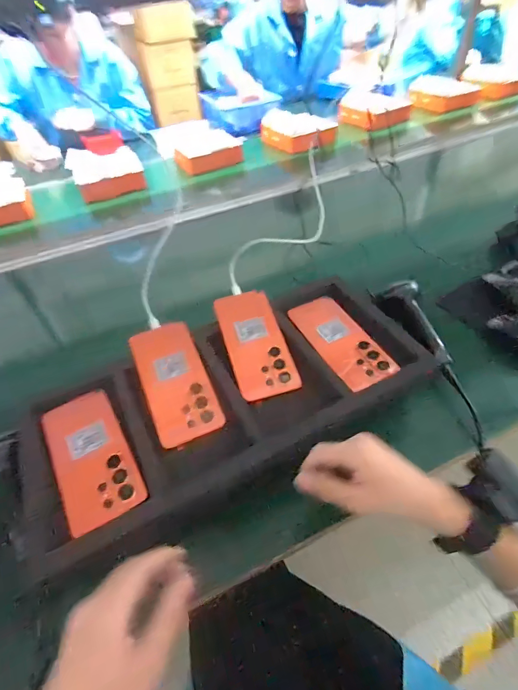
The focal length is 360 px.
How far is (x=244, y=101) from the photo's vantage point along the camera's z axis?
55.38 inches

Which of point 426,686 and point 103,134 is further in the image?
point 103,134

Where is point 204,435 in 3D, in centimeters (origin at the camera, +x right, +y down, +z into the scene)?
(-6.4, 10.6, 42.6)

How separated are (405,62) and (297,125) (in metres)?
1.42

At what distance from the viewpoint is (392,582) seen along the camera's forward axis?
98.4cm

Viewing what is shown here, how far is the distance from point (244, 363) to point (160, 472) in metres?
0.17

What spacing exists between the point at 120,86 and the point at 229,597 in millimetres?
1678

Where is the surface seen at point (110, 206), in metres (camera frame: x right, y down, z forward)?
(-0.454, -0.426, 1.110)

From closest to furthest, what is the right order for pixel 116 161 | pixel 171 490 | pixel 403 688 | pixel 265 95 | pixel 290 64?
pixel 171 490
pixel 403 688
pixel 116 161
pixel 265 95
pixel 290 64

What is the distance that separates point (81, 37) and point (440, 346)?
1595 mm

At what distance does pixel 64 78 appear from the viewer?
1308 mm

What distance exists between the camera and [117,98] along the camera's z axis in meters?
1.39

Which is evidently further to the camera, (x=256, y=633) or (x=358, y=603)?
(x=358, y=603)

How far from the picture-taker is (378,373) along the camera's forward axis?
46.1cm

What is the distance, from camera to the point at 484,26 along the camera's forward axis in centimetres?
176.8

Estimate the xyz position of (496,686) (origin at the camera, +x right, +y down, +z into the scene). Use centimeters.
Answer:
(55.0, 79.1, 83.9)

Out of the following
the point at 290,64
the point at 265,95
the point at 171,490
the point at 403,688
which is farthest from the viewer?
the point at 290,64

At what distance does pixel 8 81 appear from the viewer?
50.53 inches

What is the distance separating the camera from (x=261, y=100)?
4.407ft

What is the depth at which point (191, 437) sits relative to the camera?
1.384 ft

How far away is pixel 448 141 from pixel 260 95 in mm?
918

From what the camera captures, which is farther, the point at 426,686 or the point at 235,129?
the point at 235,129

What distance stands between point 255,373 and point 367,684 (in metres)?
0.39
